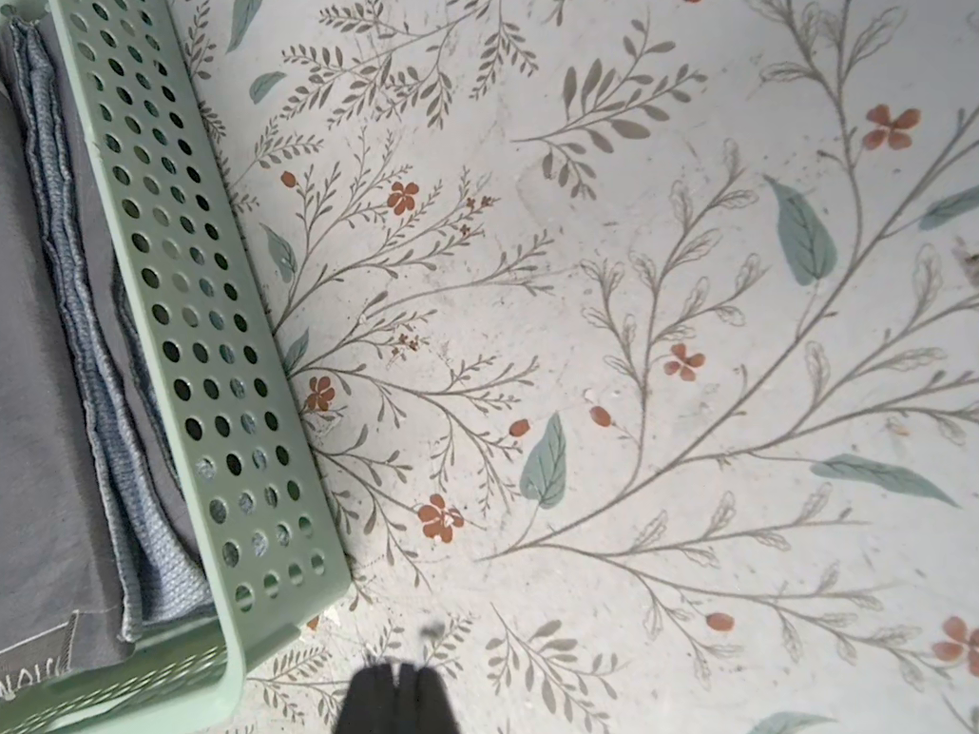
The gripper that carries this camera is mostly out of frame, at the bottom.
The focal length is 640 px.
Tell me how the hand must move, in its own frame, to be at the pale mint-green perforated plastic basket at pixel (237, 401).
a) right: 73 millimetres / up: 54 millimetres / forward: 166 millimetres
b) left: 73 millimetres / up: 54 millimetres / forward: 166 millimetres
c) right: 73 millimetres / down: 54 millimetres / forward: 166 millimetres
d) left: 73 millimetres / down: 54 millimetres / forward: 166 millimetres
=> d
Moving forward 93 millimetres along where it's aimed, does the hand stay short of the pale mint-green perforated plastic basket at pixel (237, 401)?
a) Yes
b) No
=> a
